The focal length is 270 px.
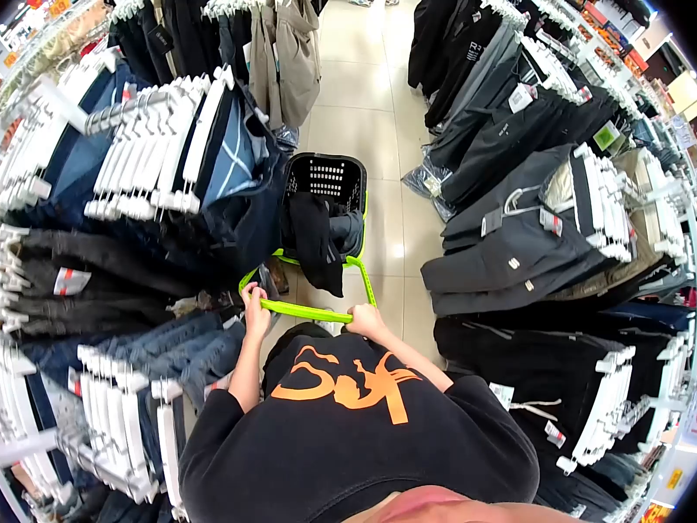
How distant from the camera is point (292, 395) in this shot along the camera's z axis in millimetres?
272

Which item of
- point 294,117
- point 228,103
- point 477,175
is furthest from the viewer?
point 477,175

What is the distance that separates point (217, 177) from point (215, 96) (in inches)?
6.26

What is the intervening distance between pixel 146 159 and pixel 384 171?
4.745 ft

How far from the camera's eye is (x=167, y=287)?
22.27 inches

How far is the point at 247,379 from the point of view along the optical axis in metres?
0.45

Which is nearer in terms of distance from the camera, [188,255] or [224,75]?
[224,75]

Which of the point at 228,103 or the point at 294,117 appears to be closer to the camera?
the point at 228,103

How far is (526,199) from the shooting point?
667mm

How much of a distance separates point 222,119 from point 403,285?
1.30m

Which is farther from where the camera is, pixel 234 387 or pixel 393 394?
pixel 234 387

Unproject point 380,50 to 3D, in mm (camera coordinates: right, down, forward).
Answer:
(321, -1896, 1841)

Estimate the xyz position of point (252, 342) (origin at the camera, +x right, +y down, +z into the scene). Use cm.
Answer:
(-19.5, 16.6, 50.8)

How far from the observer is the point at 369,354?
48.3 centimetres

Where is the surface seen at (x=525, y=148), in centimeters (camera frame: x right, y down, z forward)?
(74.7, -47.6, 86.8)

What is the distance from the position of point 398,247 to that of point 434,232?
231mm

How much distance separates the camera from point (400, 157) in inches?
64.75

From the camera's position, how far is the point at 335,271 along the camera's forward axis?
3.425ft

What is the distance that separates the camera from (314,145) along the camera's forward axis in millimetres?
1589

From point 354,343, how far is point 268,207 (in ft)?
1.34

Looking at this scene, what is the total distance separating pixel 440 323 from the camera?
51.97 inches

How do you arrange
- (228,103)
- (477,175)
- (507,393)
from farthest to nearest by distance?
(477,175)
(507,393)
(228,103)

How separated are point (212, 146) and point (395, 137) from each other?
1534 millimetres
